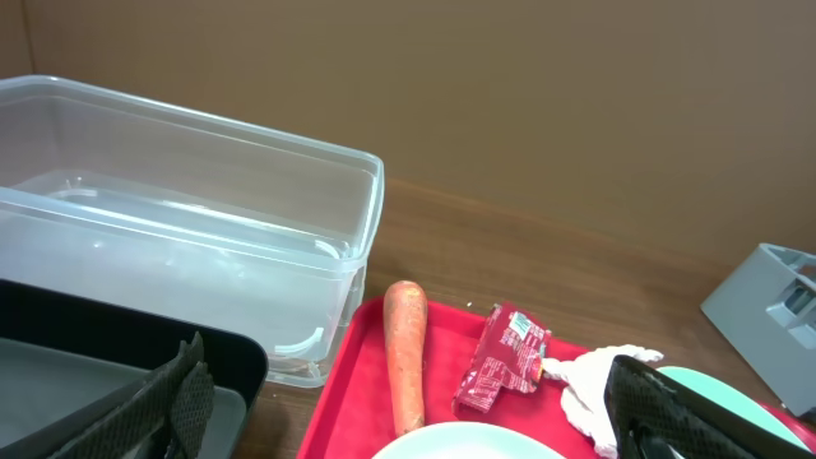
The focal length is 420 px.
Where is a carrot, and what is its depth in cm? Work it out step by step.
Pixel: (406, 301)
Opposite edges: (386, 358), (421, 358)
Span in pixels = 421 - 386 = 35 px
Real span ~ 2.5 cm
Distance from the camera = focal length * real span / span in pixels = 420 * 2.5 / 35 = 30.0 cm
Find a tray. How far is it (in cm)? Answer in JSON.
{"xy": [349, 432], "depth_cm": 25.9}
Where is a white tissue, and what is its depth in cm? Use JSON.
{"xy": [584, 371], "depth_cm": 31.8}
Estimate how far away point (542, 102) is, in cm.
55.9
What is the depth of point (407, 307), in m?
0.319
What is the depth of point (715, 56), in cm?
51.6
